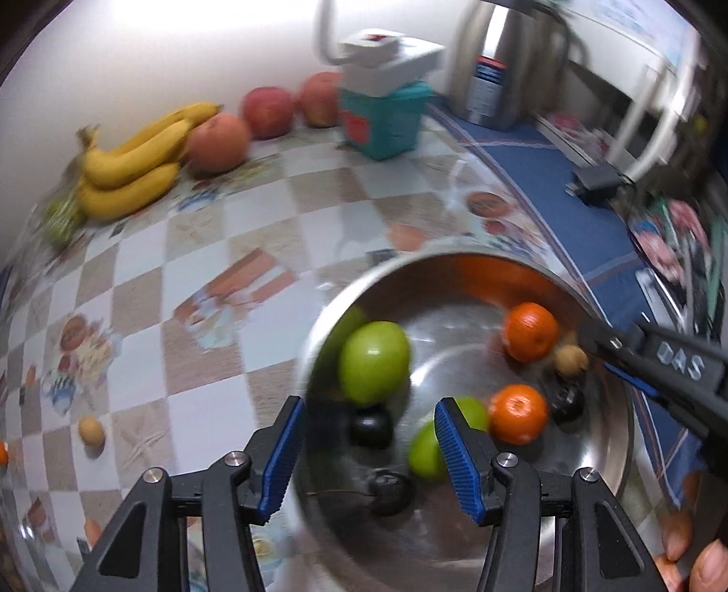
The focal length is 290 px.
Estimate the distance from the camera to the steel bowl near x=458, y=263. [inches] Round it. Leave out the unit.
8
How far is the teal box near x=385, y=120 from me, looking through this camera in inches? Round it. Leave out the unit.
10
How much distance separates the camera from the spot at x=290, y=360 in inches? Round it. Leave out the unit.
7
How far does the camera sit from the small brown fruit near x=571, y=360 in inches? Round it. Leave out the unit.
7
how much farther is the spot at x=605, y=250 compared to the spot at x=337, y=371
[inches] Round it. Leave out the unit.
4
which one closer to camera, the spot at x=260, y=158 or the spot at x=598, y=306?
spot at x=598, y=306
